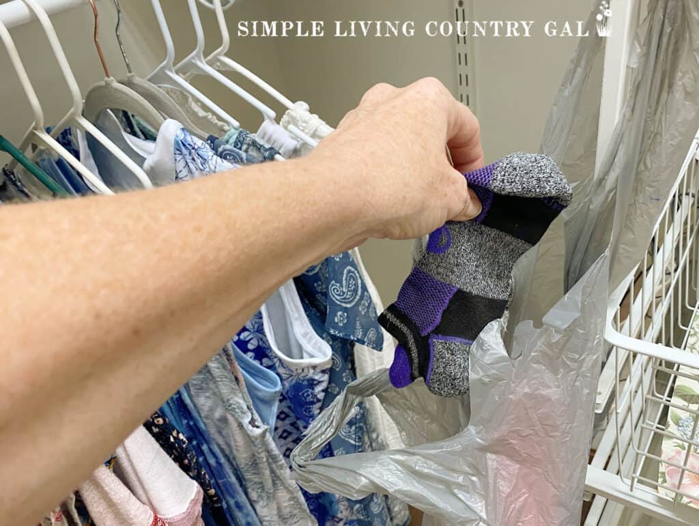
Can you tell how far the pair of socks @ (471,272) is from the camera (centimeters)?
56.0
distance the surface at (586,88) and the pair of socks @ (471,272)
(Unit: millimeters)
184
